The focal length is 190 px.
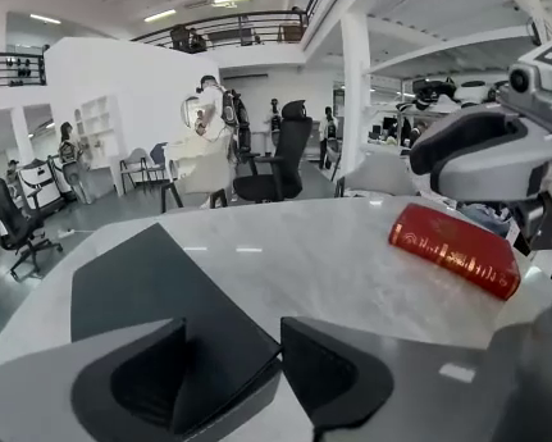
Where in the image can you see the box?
(146, 286)

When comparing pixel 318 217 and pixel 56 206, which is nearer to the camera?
pixel 318 217

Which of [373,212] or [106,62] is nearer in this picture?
[373,212]

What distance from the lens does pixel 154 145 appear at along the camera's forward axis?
301.0 centimetres

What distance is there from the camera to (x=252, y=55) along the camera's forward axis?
351.6 cm

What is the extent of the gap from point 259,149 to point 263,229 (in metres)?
5.319

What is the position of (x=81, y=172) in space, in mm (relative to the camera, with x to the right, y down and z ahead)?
(-3469, -932, 2355)

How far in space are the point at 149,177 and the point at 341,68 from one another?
5.231m

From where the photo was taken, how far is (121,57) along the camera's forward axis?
2088 millimetres

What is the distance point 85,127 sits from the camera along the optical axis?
7.882 feet

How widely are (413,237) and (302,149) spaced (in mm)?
1370

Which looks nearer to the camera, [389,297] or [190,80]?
[389,297]

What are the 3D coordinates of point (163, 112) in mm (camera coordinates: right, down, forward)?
(-1921, -1984, 2784)

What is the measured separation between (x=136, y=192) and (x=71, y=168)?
1358mm

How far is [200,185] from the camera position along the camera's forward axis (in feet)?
4.209

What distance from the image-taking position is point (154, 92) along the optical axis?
258.3 cm

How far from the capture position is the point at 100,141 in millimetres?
2653

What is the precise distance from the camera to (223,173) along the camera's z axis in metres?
1.172
